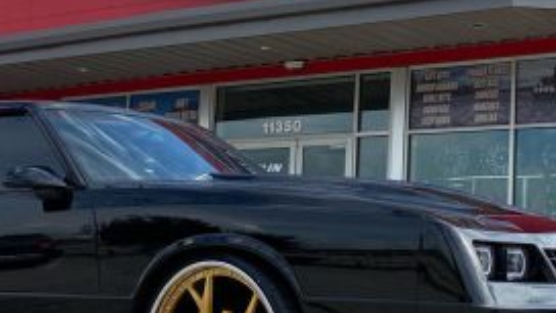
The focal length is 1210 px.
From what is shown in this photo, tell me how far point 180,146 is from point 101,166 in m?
0.54

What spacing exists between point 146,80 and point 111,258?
12847 millimetres

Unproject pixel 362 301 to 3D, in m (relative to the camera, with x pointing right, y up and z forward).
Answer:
(0.30, -0.52, 4.35)

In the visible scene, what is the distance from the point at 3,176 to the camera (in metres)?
5.54

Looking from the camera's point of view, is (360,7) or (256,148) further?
(256,148)

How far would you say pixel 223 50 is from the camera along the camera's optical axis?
1527 cm

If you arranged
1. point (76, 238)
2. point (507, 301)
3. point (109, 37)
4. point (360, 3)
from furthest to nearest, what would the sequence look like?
point (109, 37) → point (360, 3) → point (76, 238) → point (507, 301)

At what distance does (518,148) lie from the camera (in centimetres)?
1394

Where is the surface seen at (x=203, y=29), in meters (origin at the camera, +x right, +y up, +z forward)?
(-0.91, 1.54, 14.67)

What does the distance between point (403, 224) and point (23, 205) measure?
183 cm

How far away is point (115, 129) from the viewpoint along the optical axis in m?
5.64

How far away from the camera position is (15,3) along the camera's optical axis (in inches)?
760

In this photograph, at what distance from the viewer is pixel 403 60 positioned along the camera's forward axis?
1501 cm

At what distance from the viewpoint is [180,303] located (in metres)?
4.87

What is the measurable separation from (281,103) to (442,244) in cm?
1202

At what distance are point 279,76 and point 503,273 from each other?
1202 cm

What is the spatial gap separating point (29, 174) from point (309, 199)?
126cm

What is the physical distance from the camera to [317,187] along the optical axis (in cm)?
471

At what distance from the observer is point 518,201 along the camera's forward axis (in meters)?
13.8

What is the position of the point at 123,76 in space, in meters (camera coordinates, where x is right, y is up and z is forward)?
(-2.25, 1.16, 17.56)

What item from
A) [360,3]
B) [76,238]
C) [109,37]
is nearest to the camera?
[76,238]

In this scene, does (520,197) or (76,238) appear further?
(520,197)

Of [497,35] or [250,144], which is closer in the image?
[497,35]
